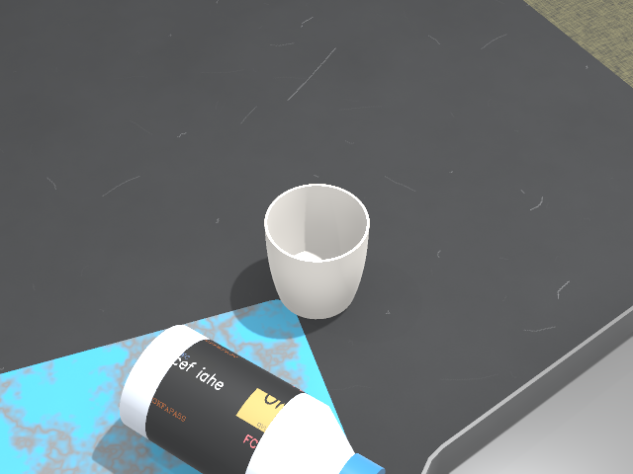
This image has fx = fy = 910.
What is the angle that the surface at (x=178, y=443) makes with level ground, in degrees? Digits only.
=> 74
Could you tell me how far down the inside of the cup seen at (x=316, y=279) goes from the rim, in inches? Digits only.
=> 1.8
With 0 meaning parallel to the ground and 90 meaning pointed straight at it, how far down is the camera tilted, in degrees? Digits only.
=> 49
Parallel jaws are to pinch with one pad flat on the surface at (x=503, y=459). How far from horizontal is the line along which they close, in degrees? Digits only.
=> 90
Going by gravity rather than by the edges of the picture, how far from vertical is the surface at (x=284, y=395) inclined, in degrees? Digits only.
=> 63
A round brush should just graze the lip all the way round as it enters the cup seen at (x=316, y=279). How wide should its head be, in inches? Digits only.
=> 1.9
